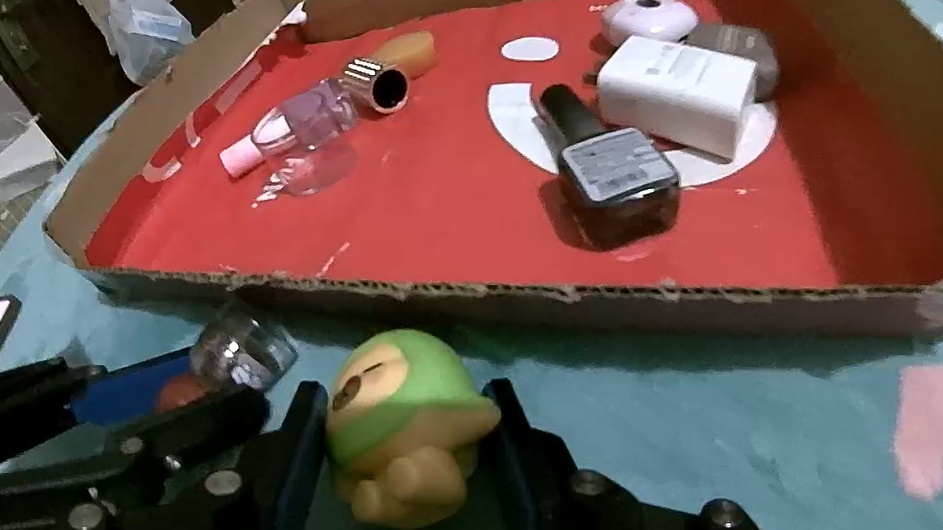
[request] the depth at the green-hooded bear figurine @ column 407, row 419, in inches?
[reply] Approximately 3.6 inches
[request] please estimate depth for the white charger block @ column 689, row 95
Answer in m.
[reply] Approximately 0.139 metres
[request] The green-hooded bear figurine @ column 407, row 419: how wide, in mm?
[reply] Approximately 35 millimetres
